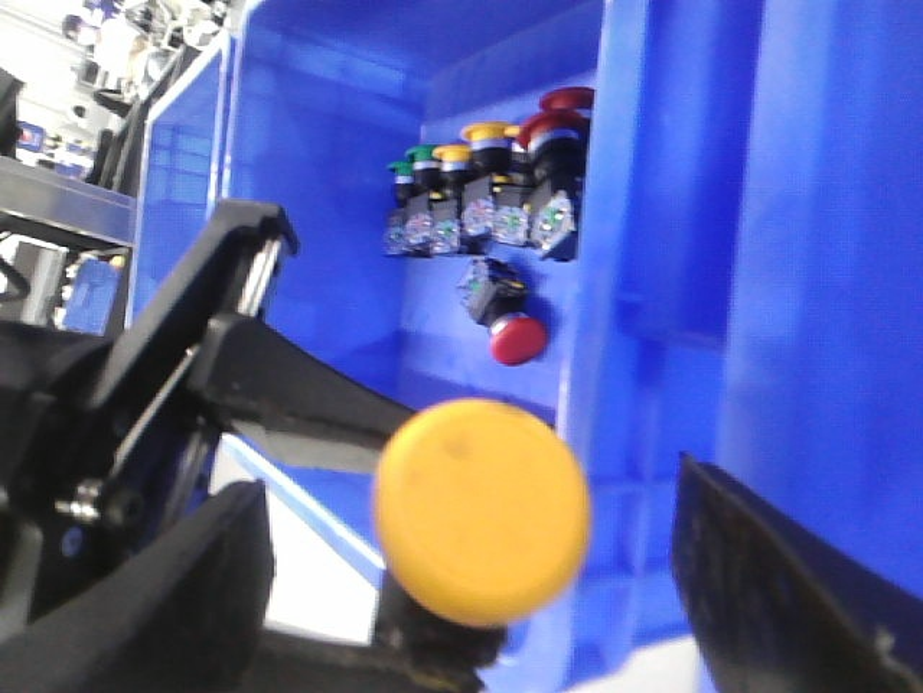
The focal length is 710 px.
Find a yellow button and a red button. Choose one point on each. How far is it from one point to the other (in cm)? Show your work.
Yellow button: at (482, 498), depth ≈ 12.0 cm
Red button: at (521, 340), depth ≈ 44.5 cm
Offset in the image plane ≈ 4.2 cm
Depth offset = 44.5 − 12.0 = 32.5 cm
Straight-line distance = √(offset in the image plane² + depth offset²) = √(4.2² + 32.5²) = 32.8 cm
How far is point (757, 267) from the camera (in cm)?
14.8
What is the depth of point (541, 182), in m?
0.39
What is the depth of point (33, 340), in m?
0.15
